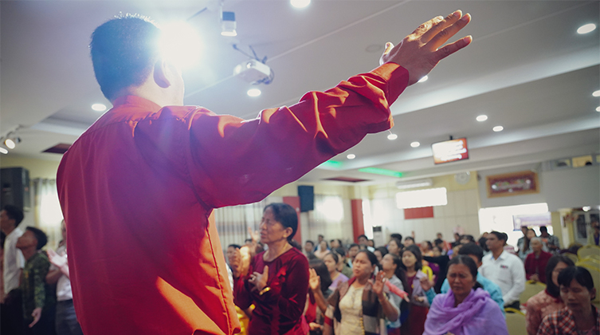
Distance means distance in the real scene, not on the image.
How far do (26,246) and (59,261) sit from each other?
0.83 metres

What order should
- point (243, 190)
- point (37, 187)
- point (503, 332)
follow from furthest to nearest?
point (37, 187) → point (503, 332) → point (243, 190)

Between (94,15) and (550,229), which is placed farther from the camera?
(550,229)

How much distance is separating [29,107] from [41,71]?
1.08 meters

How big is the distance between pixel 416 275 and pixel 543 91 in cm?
363

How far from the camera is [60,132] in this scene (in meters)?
5.68

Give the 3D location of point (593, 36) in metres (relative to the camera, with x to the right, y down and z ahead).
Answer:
(3.22, -1.44, 4.15)

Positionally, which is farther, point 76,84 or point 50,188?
point 50,188

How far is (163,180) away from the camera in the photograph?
0.62 metres

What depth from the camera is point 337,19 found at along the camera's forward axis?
3400 mm

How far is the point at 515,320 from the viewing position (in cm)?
304

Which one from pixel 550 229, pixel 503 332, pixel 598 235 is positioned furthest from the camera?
pixel 550 229

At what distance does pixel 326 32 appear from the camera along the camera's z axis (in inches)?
143

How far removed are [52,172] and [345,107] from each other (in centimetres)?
840

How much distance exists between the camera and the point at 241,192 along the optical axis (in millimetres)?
595

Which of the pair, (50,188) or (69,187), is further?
(50,188)

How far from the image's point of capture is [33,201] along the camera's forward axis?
7051mm

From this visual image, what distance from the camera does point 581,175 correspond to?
33.8ft

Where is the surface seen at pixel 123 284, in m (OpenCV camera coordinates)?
(-0.29, 0.19, 0.63)

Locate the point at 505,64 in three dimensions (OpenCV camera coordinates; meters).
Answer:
(2.61, -1.31, 4.80)

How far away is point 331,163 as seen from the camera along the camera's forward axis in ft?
33.8

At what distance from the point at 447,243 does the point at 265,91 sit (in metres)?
9.21

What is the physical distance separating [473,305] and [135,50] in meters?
2.68
